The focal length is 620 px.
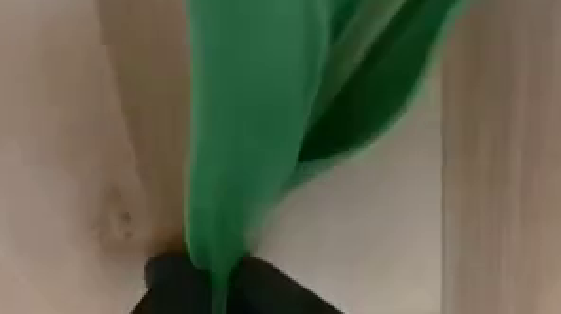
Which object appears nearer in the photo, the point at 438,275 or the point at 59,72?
the point at 59,72

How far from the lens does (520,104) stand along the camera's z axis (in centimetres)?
9.7

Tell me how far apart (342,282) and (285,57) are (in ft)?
0.131

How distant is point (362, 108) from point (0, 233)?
0.195 feet

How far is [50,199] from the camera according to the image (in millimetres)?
91

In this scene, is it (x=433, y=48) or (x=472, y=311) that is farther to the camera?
(x=472, y=311)

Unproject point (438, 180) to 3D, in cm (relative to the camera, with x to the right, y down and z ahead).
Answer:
(2.3, 0.4, 10.1)

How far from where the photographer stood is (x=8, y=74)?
8.3 cm

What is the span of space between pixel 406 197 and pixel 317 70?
2.5cm

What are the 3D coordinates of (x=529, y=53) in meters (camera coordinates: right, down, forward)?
(0.034, -0.014, 0.094)

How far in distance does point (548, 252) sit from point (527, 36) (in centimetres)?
3.7

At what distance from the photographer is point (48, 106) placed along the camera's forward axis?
85mm

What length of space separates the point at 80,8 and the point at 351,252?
57 millimetres

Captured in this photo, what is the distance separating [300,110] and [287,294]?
0.027 metres

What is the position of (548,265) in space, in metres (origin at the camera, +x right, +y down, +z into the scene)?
(0.043, 0.018, 0.110)

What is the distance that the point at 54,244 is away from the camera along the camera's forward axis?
3.72 inches

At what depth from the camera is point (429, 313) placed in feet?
0.364

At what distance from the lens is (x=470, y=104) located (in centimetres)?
9.6

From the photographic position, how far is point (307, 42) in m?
0.090

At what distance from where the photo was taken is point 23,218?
0.092 metres
